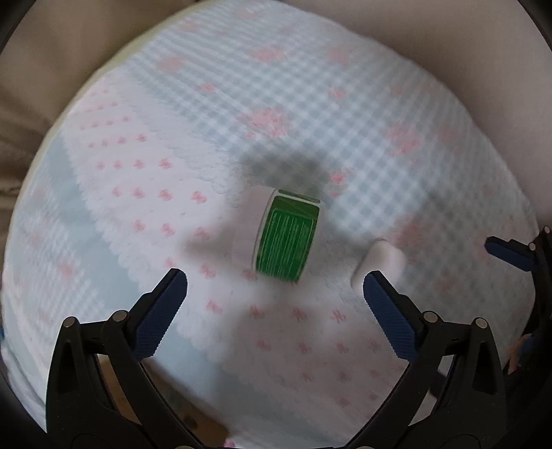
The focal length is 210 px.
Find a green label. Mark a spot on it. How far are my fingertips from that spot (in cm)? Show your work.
Where the fingertips would meet: at (274, 267), depth ~ 13.1 cm
Green label: at (288, 232), depth ~ 13.7 cm
Ahead = object depth - fingertip depth = 13.7 - 13.1 = 0.6 cm
Right of the fingertips ~ 0.9 cm
Down from the fingertips ~ -2.1 cm
Straight-line distance = sqrt(ahead**2 + right**2 + down**2) = sqrt(0.6**2 + 0.9**2 + (-2.1)**2) = 2.4 cm
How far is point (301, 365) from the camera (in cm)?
16.9
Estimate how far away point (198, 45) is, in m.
0.248
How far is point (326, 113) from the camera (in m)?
0.213
